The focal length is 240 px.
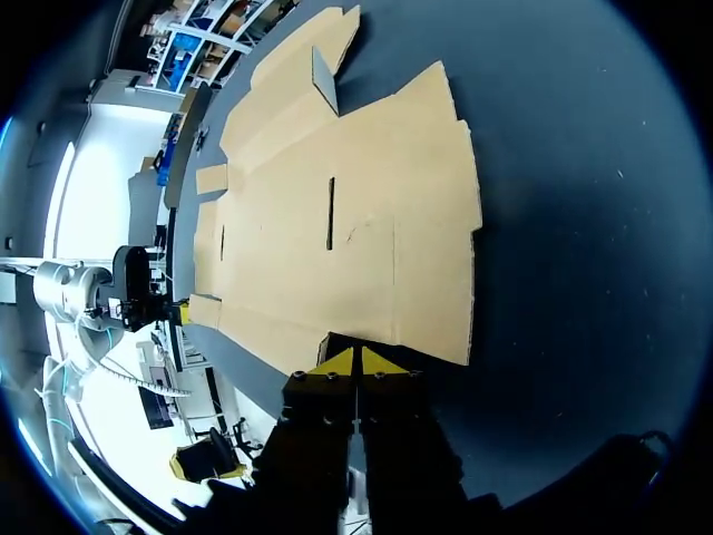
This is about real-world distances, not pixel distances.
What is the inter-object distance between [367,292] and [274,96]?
9.54 inches

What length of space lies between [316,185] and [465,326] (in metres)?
0.121

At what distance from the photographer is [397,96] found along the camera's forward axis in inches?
4.18

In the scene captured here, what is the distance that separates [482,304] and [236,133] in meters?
0.344

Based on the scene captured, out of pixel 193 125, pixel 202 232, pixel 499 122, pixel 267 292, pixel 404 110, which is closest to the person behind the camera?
pixel 499 122

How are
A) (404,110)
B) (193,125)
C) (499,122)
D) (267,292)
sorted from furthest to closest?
(193,125) → (267,292) → (404,110) → (499,122)

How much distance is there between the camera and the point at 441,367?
93 mm

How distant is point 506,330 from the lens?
0.251ft

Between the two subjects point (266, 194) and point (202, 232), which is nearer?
point (266, 194)

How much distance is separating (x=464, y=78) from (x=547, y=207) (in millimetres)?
79

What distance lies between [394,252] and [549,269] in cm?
6.9

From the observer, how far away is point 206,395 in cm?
258.4

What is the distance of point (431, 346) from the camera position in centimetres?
8.9

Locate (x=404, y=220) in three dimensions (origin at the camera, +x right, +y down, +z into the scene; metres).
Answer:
(0.021, -0.022, 0.104)

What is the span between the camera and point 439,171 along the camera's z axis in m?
0.091

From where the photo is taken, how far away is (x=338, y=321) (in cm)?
13.1

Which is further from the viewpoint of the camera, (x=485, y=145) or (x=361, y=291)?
(x=361, y=291)

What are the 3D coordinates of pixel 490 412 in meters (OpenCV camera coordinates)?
(0.057, 0.063, 0.076)

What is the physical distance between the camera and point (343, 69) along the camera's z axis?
0.137 m

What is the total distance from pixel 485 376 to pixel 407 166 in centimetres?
10.1

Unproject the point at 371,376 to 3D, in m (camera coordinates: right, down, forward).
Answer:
(0.005, 0.039, 0.079)

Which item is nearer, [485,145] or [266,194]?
[485,145]

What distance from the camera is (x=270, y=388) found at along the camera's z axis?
182 millimetres
